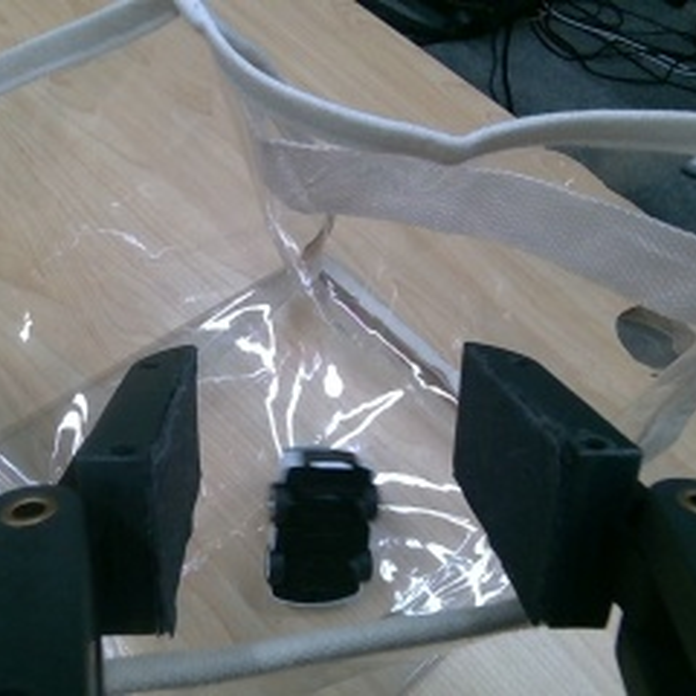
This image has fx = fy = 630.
How wide is the toy car where the fingers would close on it? Report lengths in cm. Reply in plain English.
The true width of the toy car is 3.7 centimeters.
How long is the toy car in actual size? Report lengths in cm. Reply in plain English.
At full length, the toy car measures close to 6.1 centimeters.
